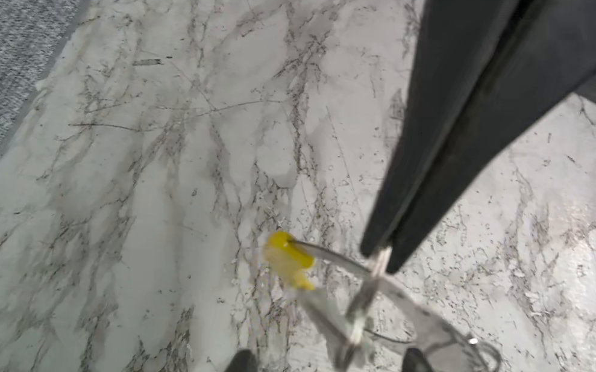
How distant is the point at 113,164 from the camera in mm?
501

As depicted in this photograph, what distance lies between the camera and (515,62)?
7.3 centimetres

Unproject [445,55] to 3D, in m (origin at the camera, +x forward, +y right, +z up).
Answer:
(0.077, 0.030, 0.024)

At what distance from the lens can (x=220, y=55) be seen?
528 millimetres

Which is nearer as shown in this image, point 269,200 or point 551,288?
point 551,288

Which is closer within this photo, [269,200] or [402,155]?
[402,155]

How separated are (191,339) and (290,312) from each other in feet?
0.317

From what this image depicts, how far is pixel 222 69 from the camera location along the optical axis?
519 millimetres

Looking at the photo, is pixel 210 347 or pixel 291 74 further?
pixel 291 74

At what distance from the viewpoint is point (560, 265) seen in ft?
1.158

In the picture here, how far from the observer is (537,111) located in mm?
74

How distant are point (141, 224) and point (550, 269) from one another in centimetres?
41.1

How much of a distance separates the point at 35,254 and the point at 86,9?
0.358 metres

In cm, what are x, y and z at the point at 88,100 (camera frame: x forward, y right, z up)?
(54.9, -27.8, 10.8)

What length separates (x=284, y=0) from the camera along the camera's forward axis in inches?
21.26

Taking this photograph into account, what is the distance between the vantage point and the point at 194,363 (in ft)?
1.304

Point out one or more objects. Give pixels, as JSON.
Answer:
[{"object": "grey hoop", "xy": [477, 360]}, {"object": "yellow sleeve", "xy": [288, 263]}]

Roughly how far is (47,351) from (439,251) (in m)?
0.395
